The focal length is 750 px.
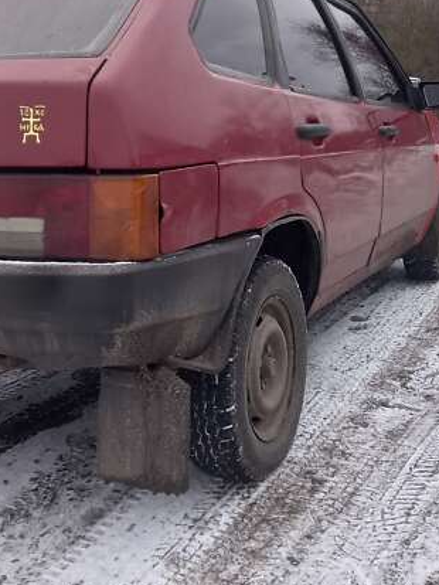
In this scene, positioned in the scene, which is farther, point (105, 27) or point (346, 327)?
point (346, 327)

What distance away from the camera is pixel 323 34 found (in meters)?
3.16

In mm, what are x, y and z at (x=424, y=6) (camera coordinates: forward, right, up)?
(31280, 8784, 12288)

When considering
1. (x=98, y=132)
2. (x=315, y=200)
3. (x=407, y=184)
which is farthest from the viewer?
(x=407, y=184)

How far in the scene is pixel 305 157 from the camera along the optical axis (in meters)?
2.58

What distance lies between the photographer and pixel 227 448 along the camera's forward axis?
2.24 metres

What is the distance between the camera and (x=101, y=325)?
171 cm

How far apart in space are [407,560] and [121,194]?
1.21 m

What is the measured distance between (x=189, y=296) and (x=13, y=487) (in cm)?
96

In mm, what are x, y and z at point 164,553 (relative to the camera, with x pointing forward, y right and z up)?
(2076, -147, -705)

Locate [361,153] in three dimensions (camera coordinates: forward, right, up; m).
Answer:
(3.19, 0.62, 0.60)

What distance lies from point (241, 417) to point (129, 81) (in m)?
1.04

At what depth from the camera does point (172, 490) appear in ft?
6.89

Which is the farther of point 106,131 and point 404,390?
point 404,390

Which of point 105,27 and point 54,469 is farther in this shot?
point 54,469

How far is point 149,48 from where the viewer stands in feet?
5.87

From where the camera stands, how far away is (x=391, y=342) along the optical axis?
151 inches

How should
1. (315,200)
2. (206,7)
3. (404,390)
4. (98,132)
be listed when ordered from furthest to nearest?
(404,390), (315,200), (206,7), (98,132)

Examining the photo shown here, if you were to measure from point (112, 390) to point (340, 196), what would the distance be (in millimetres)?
1361

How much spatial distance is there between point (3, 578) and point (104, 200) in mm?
1011

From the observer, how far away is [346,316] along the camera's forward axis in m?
4.32

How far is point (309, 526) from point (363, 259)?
5.05ft

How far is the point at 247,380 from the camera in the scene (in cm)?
229
